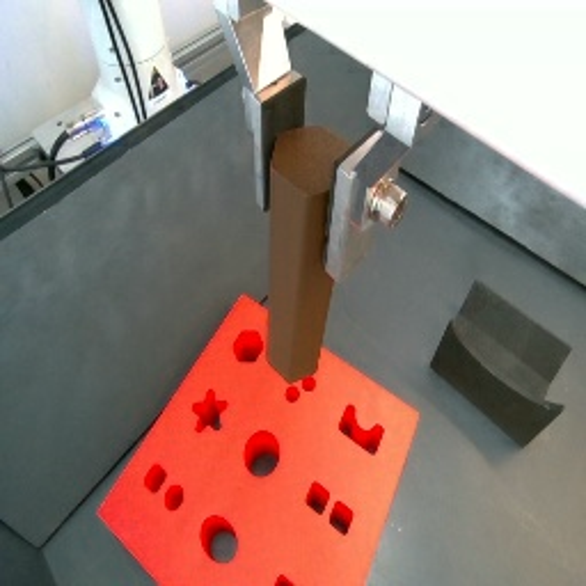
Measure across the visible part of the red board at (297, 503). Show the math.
Actual span ≈ 22.8 cm
Endpoints: (162, 413), (372, 553)
Apparent span = √((372 − 162)² + (553 − 413)²) = 252 px
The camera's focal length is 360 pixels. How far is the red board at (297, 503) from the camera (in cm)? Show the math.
Distance = focal length × actual span / apparent span = 360 × 22.8 / 252 = 32.6 cm
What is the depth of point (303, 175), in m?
0.130
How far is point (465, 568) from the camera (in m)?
0.347
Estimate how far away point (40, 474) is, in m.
0.358
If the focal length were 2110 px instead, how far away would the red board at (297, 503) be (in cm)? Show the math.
Distance = focal length × actual span / apparent span = 2110 × 22.8 / 252 = 190.9 cm
